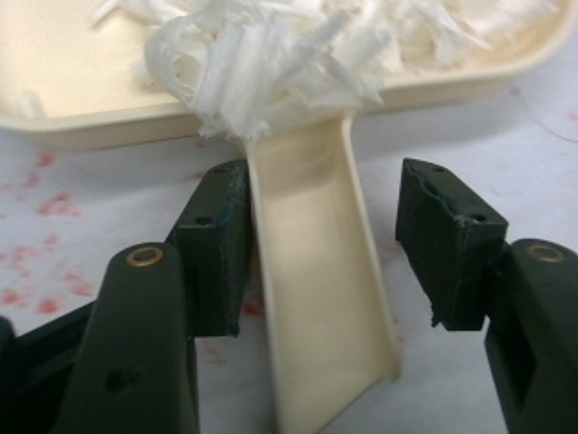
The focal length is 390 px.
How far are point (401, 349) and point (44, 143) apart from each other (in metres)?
0.113

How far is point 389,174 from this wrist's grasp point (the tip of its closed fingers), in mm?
22

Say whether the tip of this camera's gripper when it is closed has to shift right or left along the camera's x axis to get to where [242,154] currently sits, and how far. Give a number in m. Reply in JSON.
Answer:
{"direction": "left", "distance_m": 0.021}

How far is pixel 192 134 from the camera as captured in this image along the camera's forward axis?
0.113 metres

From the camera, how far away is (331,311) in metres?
0.104

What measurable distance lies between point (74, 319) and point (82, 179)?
5.5 cm

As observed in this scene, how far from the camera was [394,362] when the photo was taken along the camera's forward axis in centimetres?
10.2

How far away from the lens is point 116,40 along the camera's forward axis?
0.122m

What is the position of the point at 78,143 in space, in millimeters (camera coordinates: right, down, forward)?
(-58, -20, 111)

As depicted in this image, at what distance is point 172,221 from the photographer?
109 millimetres

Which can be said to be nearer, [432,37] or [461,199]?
[461,199]

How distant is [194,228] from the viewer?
0.074 meters

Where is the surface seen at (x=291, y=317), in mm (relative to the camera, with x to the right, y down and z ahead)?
(1, 26, 104)

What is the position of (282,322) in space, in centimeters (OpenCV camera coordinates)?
(-0.2, 2.8, 10.3)

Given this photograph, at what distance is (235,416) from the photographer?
3.88 inches

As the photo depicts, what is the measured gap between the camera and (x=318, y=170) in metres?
0.103

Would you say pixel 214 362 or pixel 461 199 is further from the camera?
pixel 214 362

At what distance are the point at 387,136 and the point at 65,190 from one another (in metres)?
0.093

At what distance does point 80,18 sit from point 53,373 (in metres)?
0.109

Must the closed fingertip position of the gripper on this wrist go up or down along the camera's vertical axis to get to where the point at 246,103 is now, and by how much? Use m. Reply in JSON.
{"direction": "up", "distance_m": 0.020}

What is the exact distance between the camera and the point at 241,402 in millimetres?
99

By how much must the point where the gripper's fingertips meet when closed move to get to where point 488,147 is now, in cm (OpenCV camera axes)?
(5.1, -1.6, 0.8)

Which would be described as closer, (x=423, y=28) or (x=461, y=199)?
(x=461, y=199)

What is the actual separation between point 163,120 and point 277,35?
3.3 centimetres

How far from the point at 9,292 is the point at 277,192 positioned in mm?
75
